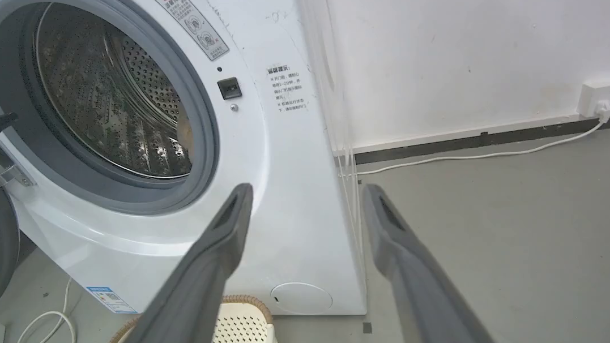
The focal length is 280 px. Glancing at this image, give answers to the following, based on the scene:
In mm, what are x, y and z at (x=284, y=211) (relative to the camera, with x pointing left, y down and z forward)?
(29, 55, 377)

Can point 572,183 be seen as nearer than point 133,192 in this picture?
No

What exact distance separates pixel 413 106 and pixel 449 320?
837 millimetres

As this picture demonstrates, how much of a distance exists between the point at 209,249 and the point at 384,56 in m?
0.785

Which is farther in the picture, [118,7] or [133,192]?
[133,192]

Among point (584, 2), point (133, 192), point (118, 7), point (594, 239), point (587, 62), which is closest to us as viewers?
point (118, 7)

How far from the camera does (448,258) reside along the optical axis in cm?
60.0

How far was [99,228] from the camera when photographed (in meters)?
0.485

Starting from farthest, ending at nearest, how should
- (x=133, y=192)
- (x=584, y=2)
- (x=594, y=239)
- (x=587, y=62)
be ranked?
1. (x=587, y=62)
2. (x=584, y=2)
3. (x=594, y=239)
4. (x=133, y=192)

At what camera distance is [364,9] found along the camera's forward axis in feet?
2.259

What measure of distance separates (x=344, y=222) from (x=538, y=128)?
0.773m

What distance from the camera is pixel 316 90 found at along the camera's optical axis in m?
0.280

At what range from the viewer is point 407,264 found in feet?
0.252

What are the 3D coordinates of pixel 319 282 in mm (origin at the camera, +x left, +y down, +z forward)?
(-23, 187, 466)

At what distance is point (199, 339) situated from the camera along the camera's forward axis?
5.9 centimetres

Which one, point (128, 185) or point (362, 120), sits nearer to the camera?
point (128, 185)

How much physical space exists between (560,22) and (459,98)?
0.901ft

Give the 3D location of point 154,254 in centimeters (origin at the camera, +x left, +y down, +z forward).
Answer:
(26.7, 14.7, 47.7)

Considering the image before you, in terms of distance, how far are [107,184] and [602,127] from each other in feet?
4.131

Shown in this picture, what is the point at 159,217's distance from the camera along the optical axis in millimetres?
448

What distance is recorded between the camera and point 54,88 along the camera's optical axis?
0.443 m

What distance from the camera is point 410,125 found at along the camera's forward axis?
0.852 m

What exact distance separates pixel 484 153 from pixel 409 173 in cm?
22.6
